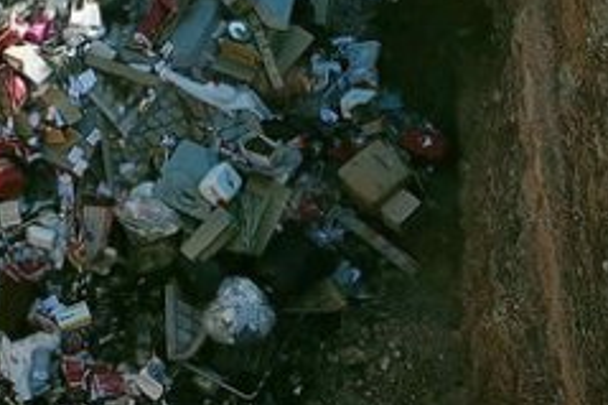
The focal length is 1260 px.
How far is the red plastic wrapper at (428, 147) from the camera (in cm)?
807.0
